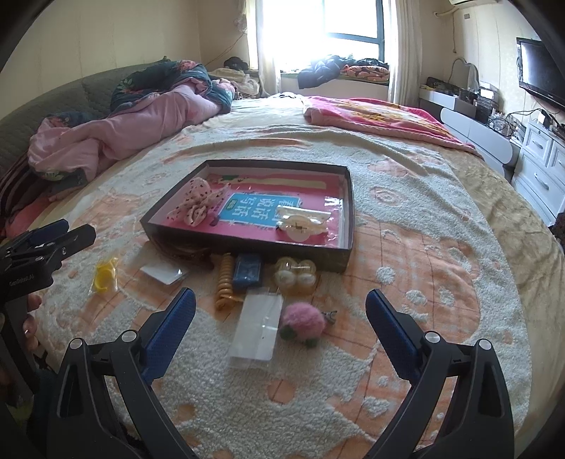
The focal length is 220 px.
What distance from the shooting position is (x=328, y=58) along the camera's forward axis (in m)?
2.093

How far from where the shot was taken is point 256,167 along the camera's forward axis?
43.1 centimetres

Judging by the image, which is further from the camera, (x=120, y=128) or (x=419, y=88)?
(x=419, y=88)

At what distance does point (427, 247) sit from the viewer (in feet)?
0.865

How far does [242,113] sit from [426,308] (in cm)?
121.1

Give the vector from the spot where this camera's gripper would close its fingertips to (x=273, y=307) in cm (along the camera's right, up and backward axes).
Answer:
(-0.7, -3.5, -6.9)

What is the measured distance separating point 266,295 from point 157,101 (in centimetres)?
99.5

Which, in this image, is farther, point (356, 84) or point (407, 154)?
point (356, 84)

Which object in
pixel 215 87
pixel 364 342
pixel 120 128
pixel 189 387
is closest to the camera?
pixel 189 387

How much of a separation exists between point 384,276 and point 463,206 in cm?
29.5

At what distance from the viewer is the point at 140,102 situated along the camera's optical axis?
2.187 feet

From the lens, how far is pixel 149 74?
0.889 m

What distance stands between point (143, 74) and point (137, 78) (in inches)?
1.76

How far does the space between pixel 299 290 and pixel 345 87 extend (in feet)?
9.255

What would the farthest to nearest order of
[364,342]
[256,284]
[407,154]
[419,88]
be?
[419,88]
[407,154]
[256,284]
[364,342]

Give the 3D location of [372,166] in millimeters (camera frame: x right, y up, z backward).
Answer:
(220, 157, -472)

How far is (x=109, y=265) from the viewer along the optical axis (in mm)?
235

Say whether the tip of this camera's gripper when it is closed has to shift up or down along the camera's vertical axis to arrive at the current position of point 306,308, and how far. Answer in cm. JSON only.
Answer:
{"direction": "down", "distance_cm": 3.1}

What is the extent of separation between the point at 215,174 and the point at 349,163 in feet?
1.023

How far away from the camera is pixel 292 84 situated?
2.288 meters

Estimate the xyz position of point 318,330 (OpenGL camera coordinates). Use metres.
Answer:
(0.033, -0.086, -0.173)

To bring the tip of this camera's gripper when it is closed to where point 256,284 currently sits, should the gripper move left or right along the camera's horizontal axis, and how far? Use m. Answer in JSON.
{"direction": "left", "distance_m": 0.026}

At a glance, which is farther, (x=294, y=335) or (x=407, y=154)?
(x=407, y=154)

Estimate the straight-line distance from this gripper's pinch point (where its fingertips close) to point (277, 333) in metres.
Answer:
0.086

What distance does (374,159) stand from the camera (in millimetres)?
496

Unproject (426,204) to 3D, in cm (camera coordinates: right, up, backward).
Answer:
(27.1, 5.0, -33.4)

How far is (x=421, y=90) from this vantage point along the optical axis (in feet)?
6.064
